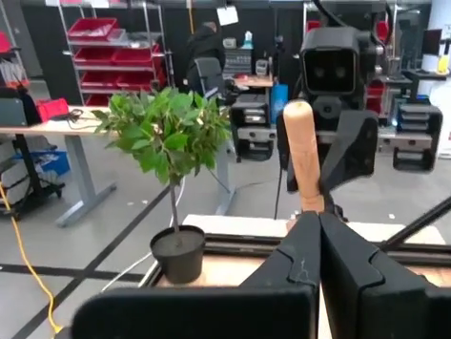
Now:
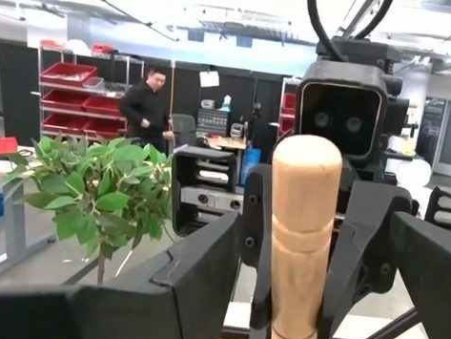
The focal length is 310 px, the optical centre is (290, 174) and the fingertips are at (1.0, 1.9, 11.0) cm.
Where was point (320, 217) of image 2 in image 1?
[307, 136]
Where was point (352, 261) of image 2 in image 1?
[338, 156]
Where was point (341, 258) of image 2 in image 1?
[332, 155]
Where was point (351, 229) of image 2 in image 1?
[339, 140]
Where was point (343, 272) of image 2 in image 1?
[332, 162]
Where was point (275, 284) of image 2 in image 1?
[295, 170]
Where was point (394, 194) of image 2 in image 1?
[365, 116]
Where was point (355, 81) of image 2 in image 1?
[335, 46]
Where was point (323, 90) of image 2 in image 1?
[316, 53]
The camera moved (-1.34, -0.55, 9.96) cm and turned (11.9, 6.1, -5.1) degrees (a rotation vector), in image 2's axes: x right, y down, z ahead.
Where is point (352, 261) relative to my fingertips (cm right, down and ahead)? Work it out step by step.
Match in image 1: (338, 156)
Lens distortion: small
Corrected for the turn = (338, 156) rotated by (-11.9, -6.1, 5.1) degrees = (303, 223)
Parallax in x = 303 − 352 = -49 px
Pixels from centre = 303 − 290 = 13 px
Depth = (focal length × move right − pixels from centre × move ahead) / parallax = (310 × (-1.34) − 13 × 9.96) / (-49) = (-415.4 − 129.48) / (-49) = -544.88 / (-49) = 11.1 cm
Right of the camera = (x − centre x) × depth / focal length = (352 − 290) × 11.1 / 310 = 2.2 cm
Down from the camera = (y − centre y) × depth / focal length = (261 − 174) × 11.1 / 310 = 3.1 cm
From the fingertips = (right, down, depth) − fingertips = (2.2, 3.1, 11.1) − (1.0, 1.9, 11.0) = (1.2, 1.2, 0.1) cm
Between the fingers? maybe
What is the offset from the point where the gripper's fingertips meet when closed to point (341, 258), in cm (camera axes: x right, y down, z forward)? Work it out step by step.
Match in image 1: (332, 155)
Lens distortion: small
Corrected for the turn = (332, 155) rotated by (-11.9, -6.1, 5.1) degrees = (298, 222)
Parallax in x = 298 − 341 = -43 px
Pixels from centre = 298 − 290 = 8 px
Depth = (focal length × move right − pixels from centre × move ahead) / parallax = (310 × (-1.34) − 8 × 9.96) / (-43) = (-415.4 − 79.68) / (-43) = -495.08 / (-43) = 11.5 cm
Right of the camera = (x − centre x) × depth / focal length = (341 − 290) × 11.5 / 310 = 1.9 cm
Down from the camera = (y − centre y) × depth / focal length = (258 − 174) × 11.5 / 310 = 3.1 cm
From the fingertips = (right, down, depth) − fingertips = (1.9, 3.1, 11.5) − (1.0, 1.9, 11.0) = (0.9, 1.2, 0.5) cm
Between the fingers? maybe
